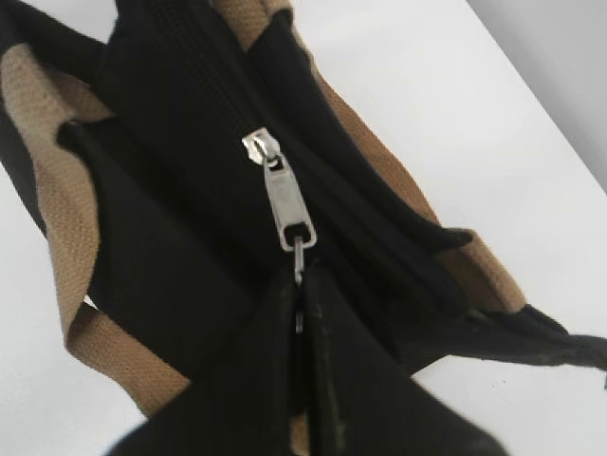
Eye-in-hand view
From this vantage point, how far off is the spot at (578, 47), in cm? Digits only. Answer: 33.6
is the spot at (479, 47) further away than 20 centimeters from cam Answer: yes
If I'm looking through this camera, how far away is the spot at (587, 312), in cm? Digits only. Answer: 32.4
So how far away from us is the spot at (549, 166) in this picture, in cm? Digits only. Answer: 34.6
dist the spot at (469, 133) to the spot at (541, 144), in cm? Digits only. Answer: 5.5
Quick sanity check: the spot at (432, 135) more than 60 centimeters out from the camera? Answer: no
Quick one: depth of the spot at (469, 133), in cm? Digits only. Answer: 34.6
